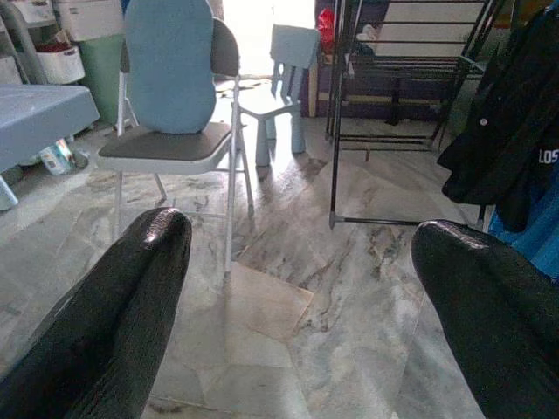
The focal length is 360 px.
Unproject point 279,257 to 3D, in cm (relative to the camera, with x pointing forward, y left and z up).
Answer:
(124.1, 1.3, -16.9)

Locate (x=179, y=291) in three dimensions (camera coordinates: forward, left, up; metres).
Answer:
(0.094, 0.027, -0.022)

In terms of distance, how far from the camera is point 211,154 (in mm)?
1005

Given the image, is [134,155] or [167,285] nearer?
[167,285]

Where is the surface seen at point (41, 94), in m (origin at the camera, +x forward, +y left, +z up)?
(0.474, 0.324, 0.153)

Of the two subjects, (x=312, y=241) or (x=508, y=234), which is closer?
(x=508, y=234)

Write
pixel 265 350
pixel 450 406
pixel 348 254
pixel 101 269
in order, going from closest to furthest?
1. pixel 101 269
2. pixel 450 406
3. pixel 265 350
4. pixel 348 254

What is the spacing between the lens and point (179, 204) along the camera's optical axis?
1498mm

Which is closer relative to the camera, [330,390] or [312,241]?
[330,390]

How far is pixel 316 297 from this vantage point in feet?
3.574

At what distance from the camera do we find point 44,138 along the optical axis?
439mm

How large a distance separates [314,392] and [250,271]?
447 millimetres

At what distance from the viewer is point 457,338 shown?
0.082 metres

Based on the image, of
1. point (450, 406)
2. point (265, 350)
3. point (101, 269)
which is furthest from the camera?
point (265, 350)

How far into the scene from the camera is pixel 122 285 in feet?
0.214

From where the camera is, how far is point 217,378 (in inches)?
34.74

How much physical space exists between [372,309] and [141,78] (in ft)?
3.277

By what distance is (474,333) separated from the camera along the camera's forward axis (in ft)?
0.249

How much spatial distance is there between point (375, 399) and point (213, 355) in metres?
0.417

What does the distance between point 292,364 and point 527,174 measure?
2.290 feet

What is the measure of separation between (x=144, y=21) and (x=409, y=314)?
1.179 metres

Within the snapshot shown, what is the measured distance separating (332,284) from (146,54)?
920 mm

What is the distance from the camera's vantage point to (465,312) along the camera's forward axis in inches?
3.11
